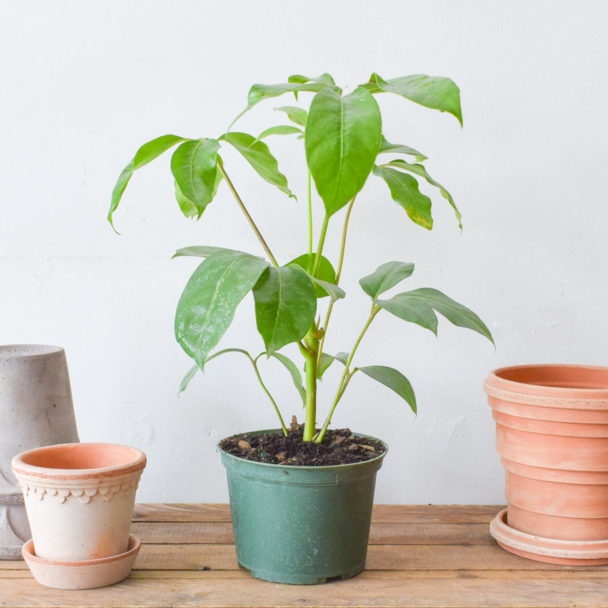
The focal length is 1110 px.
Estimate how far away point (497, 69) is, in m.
1.262
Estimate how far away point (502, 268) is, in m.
1.283
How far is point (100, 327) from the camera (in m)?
1.279
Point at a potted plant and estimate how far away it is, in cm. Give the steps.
Position in the image: (307, 309)
Opposite edges: (294, 580), (315, 78)
Size in pixels = √((315 − 294)² + (580 − 78)²) = 502 px
Physical size ≈ 47.1 cm
Distance = focal length × physical size / size in pixels = 1110 × 47.1 / 502 = 104.1 cm
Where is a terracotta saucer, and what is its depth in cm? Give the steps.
Position in the image: (82, 568)
Opposite edges: (32, 571), (132, 565)
Size in pixels = √((132 − 32)² + (571 − 565)²) = 100 px
Physical size ≈ 9.2 cm
Distance = focal length × physical size / size in pixels = 1110 × 9.2 / 100 = 102.1 cm
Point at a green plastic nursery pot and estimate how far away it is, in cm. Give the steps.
Position in the image: (301, 519)
Opposite edges: (232, 513), (369, 523)
Size in pixels = √((369 − 232)² + (523 − 513)²) = 137 px
Physical size ≈ 12.9 cm
Distance = focal length × physical size / size in pixels = 1110 × 12.9 / 137 = 104.5 cm
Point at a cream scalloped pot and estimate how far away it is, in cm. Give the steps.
Position in the image: (80, 498)
Opposite edges: (46, 558), (109, 444)
Size in pixels = √((109 − 46)² + (558 − 444)²) = 130 px
Physical size ≈ 12.0 cm
Distance = focal length × physical size / size in pixels = 1110 × 12.0 / 130 = 102.5 cm
